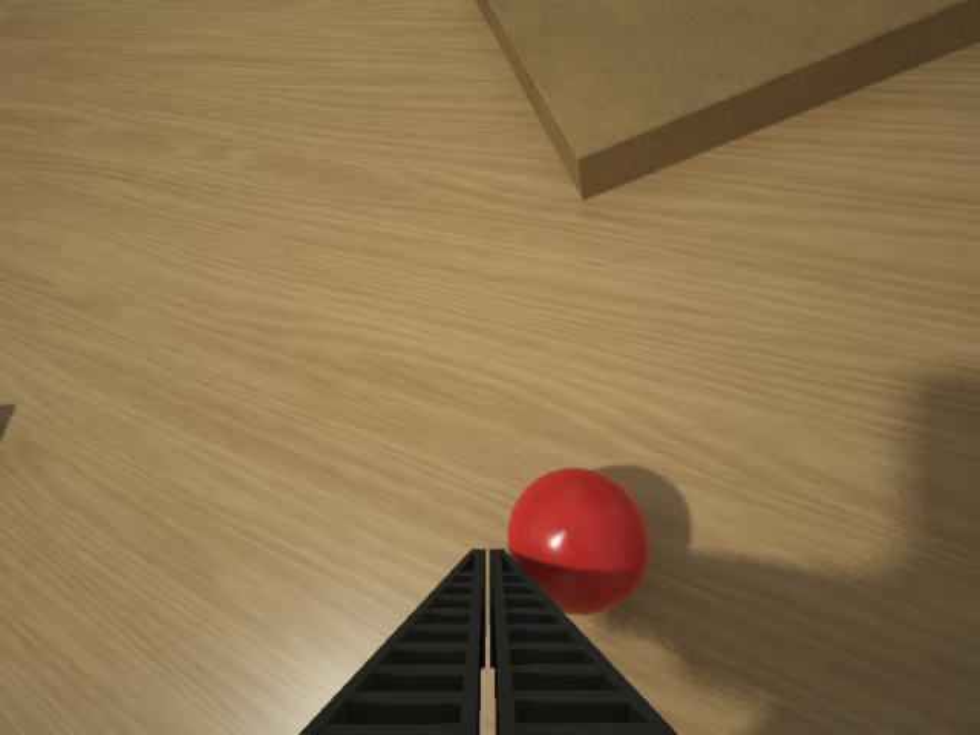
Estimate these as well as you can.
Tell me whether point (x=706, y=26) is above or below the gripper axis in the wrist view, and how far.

That's 191 mm up, gripper frame.

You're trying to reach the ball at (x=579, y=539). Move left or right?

Going by the photo, right.

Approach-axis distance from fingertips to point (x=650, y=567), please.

Point (x=650, y=567) is 15 mm ahead.

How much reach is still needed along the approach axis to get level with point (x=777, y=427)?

About 22 mm, forward only.

